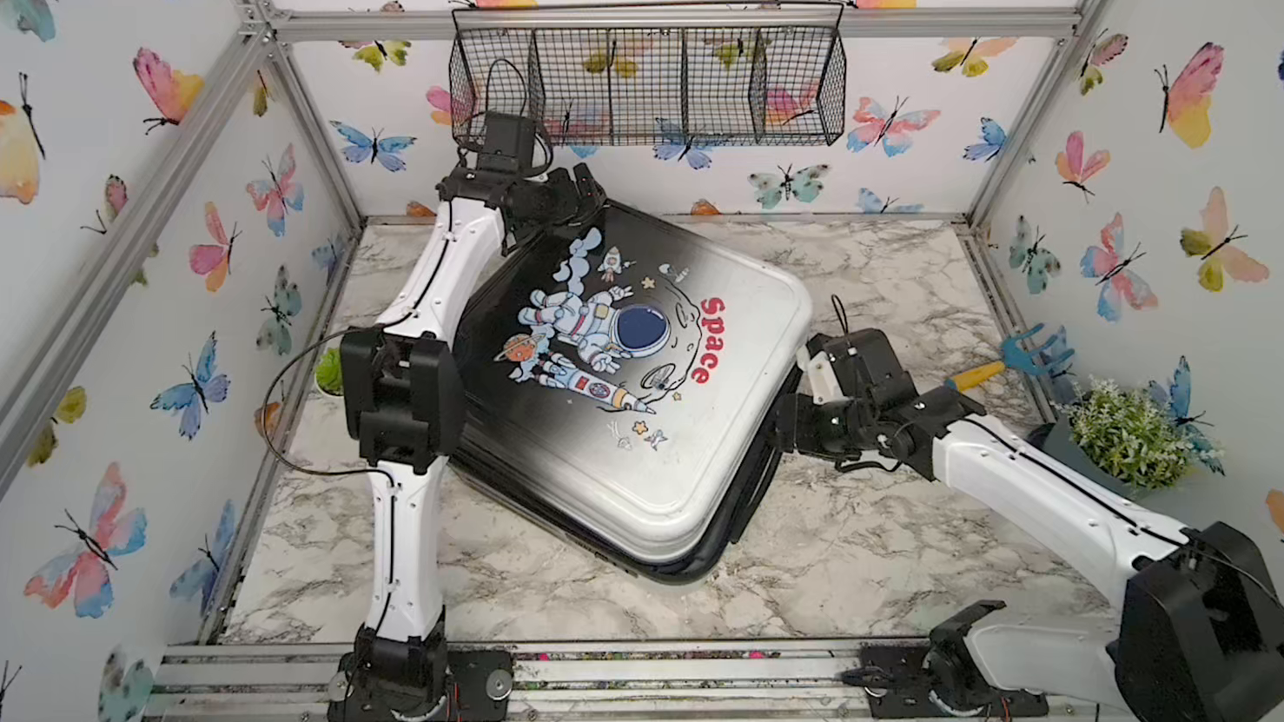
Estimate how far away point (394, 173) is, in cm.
118.3
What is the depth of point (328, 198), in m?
1.19
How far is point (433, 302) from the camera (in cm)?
59.7
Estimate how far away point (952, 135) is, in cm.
113.6
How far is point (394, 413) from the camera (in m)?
0.59
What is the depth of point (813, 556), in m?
0.85
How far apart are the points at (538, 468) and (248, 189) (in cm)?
63.1
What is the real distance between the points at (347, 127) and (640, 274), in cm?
61.7
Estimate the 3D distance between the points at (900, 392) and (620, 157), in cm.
68.9
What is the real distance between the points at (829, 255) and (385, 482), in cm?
85.9
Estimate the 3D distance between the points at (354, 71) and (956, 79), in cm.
95.4
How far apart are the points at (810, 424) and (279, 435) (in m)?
0.79
